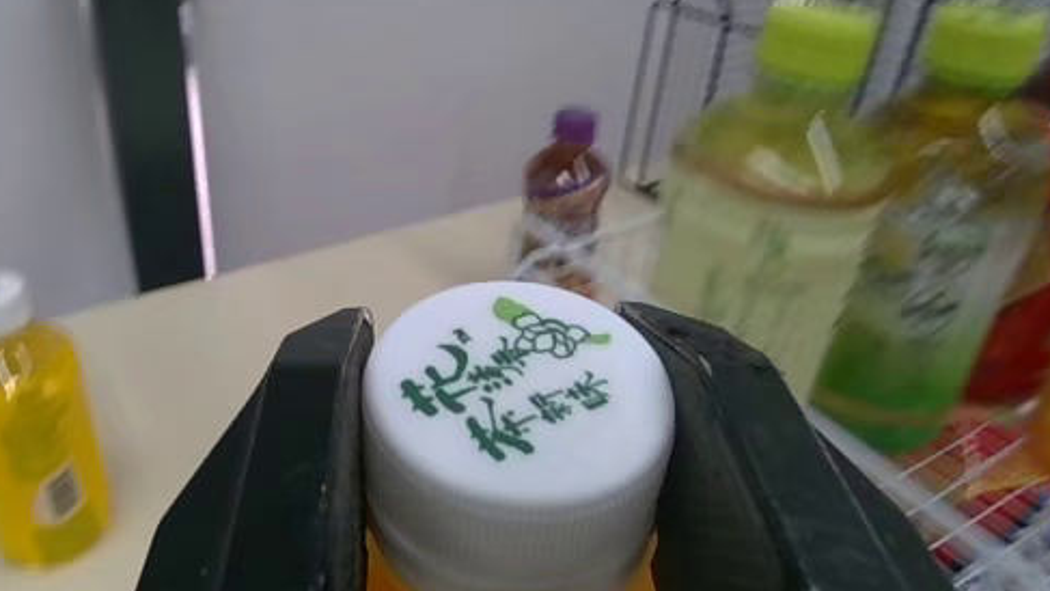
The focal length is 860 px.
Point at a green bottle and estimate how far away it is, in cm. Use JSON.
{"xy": [775, 188], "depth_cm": 22.8}
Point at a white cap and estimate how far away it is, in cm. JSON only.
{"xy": [516, 400], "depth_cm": 8.1}
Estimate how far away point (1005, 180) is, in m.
0.246
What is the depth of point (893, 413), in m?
0.283
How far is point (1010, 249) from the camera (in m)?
0.253
